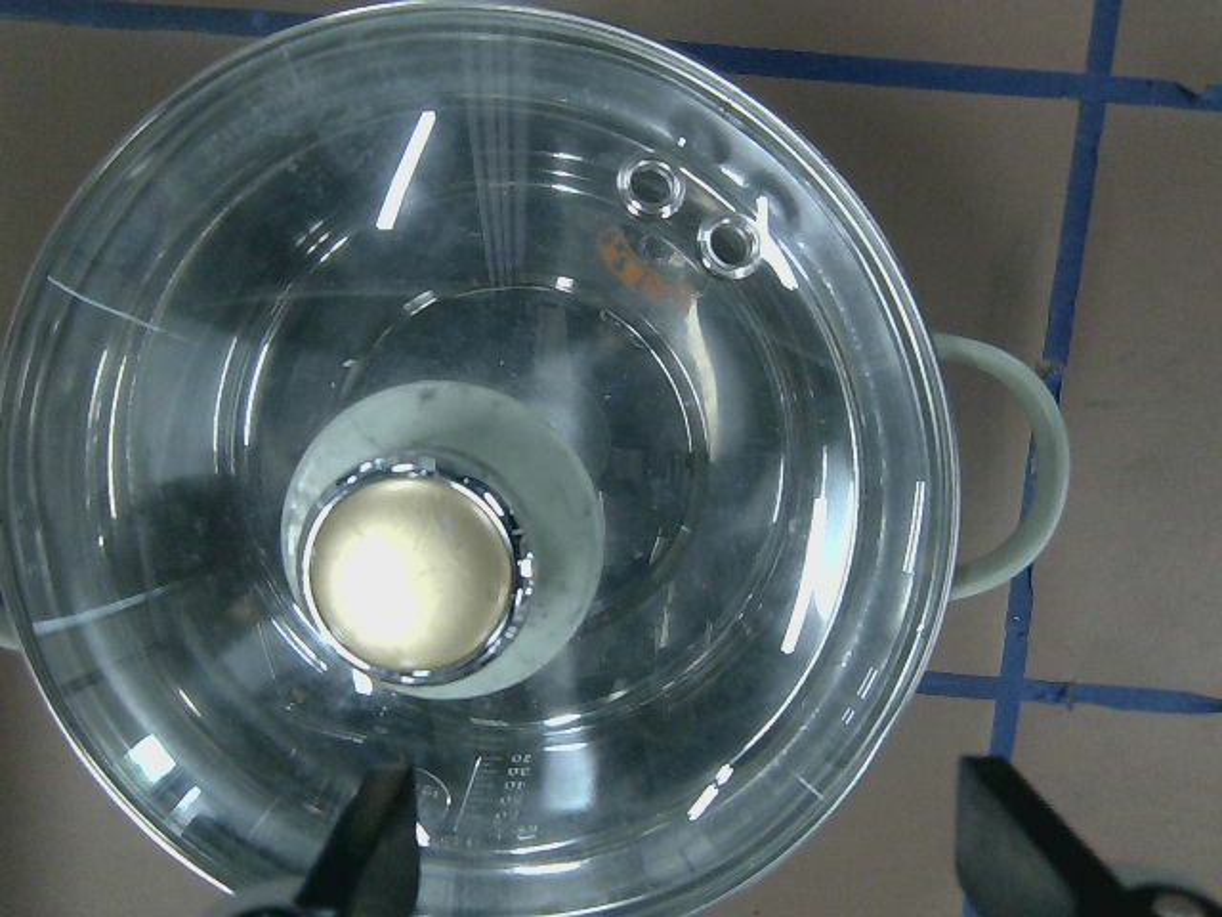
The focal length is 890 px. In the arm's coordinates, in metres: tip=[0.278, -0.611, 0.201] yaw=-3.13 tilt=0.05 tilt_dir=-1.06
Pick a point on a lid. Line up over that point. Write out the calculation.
Lid: pixel (478, 425)
Going straight down, the gripper lands at: (661, 589)
Offset right in the picture ≈ -0.040 m
Offset up in the picture ≈ 0.064 m
Picture right, in the arm's axes = (cos(yaw), sin(yaw)) = (cos(-3.13), sin(-3.13)) = (-1.000, -0.012)
Picture up, in the arm's axes = (-sin(yaw), cos(yaw)) = (0.012, -1.000)
Move = offset right × picture right + offset up × picture up = -0.040 × (-1.000, -0.012) + 0.064 × (0.012, -1.000) = (0.041, -0.064) m
Goal = tip + move = (0.278, -0.611) + (0.041, -0.064) = (0.319, -0.675) m
Length of the move = √(0.041² + (-0.064)²) = 0.076 m
Already lined up (within 0.02 m)? 0.076 ≥ 0.02, so no
